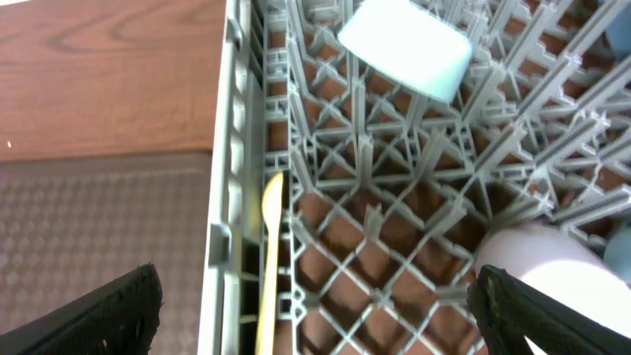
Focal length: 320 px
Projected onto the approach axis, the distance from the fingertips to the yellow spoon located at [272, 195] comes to 17.9 cm.
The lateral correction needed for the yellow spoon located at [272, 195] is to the left.
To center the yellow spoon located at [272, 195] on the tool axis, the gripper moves 3.6 cm to the left and 6.3 cm down.
